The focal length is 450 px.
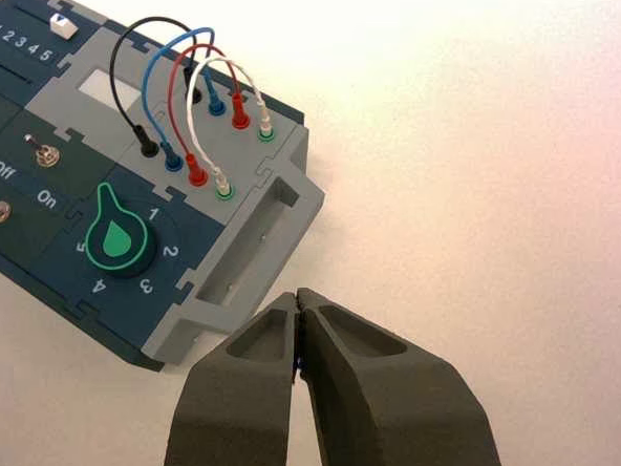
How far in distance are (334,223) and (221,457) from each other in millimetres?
339

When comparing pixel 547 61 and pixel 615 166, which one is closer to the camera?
pixel 615 166

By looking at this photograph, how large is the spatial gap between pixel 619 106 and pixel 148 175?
1.457ft

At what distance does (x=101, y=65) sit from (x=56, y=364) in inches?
9.90

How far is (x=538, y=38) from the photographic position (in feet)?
1.57

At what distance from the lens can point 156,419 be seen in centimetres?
34.2

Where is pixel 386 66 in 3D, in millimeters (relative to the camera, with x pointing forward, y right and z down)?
(463, 77, -171)

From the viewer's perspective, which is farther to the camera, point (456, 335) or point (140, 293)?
point (456, 335)

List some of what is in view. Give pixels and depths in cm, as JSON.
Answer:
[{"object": "green knob", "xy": [119, 237], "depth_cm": 28.2}]

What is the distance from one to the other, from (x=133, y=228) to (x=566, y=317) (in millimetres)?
346

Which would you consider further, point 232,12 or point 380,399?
point 232,12

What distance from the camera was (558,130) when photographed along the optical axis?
0.44 metres

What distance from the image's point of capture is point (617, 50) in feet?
1.56

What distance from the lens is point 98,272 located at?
0.29 meters

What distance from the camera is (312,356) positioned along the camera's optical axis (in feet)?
0.39

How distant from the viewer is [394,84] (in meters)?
0.46

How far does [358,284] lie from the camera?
38.5cm

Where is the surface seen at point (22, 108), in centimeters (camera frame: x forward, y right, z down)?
(33.7, -23.2, -10.0)
